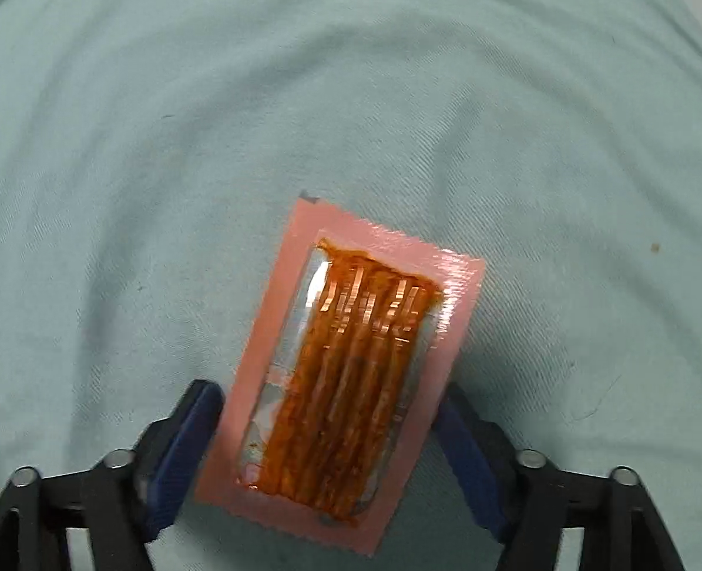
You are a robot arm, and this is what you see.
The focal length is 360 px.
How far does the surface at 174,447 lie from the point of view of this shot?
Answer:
2.9 in
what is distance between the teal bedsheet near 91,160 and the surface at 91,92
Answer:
1.7 in
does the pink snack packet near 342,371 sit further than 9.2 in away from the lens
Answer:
no
